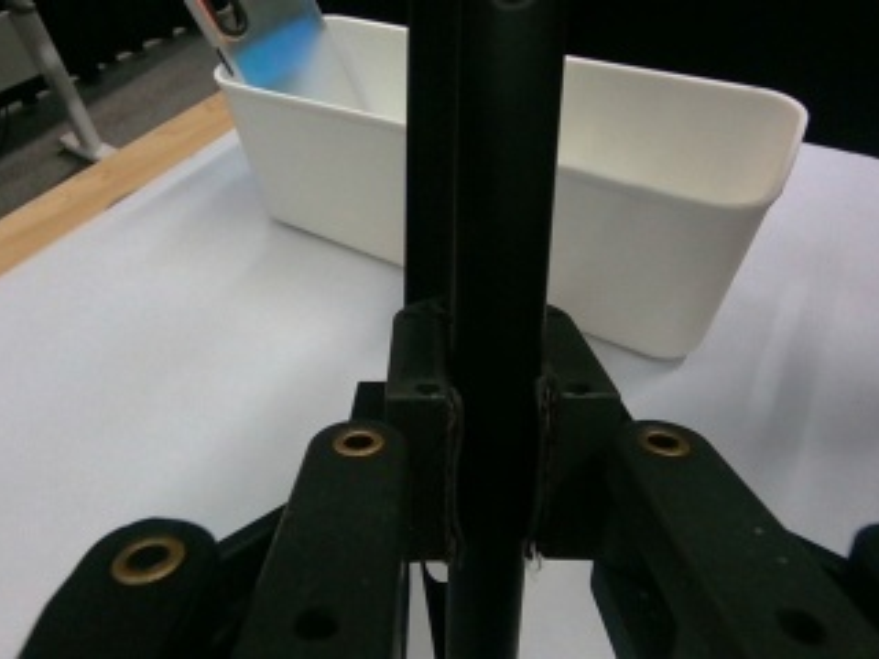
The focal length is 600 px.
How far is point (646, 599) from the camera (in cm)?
6.7
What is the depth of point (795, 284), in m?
0.315
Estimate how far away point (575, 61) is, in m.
0.298
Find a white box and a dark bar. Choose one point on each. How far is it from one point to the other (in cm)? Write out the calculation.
White box: at (677, 149), depth ≈ 29.7 cm
Dark bar: at (512, 28), depth ≈ 6.3 cm
Offset across the image ≈ 13.2 cm
Depth offset = 29.7 - 6.3 = 23.4 cm
Total distance = √(offset across the image² + depth offset²) = √(13.2² + 23.4²) = 26.9 cm
